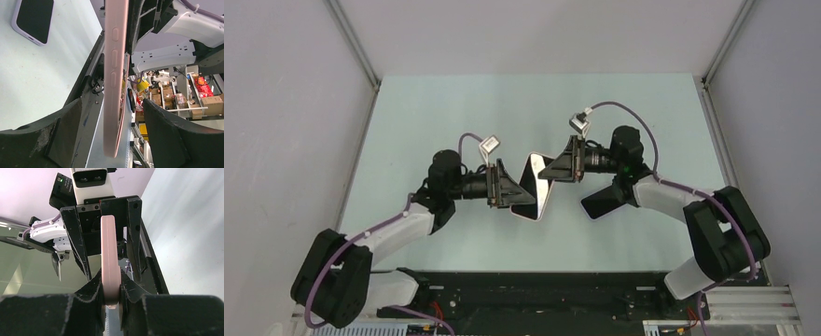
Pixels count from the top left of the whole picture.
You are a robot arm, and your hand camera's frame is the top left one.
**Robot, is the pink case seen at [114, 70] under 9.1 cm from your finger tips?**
yes

